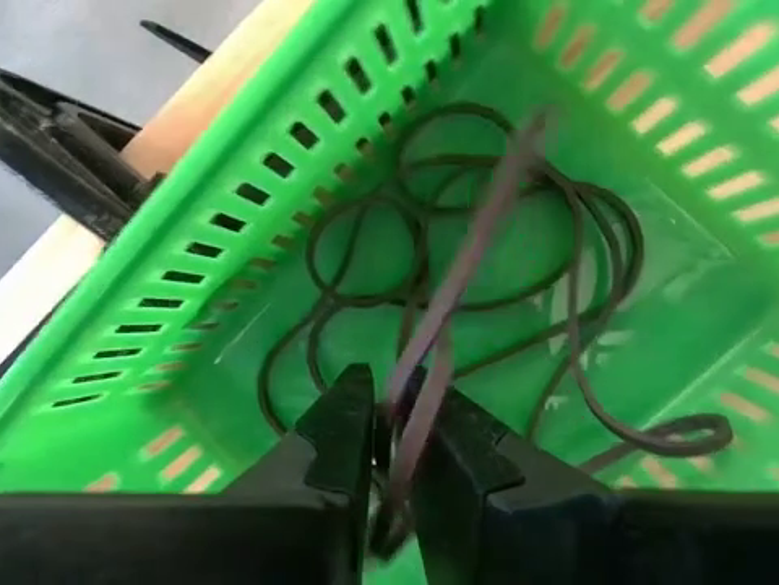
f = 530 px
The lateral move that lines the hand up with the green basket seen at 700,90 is 0.053 m to the right.
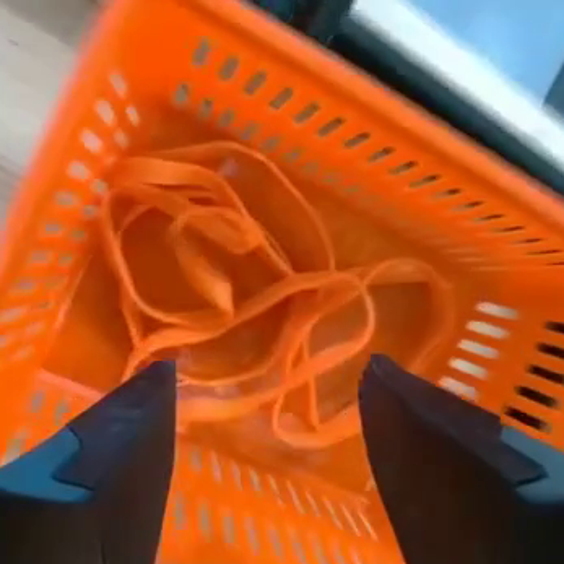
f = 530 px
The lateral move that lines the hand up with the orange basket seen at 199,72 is 0.017 m to the left.
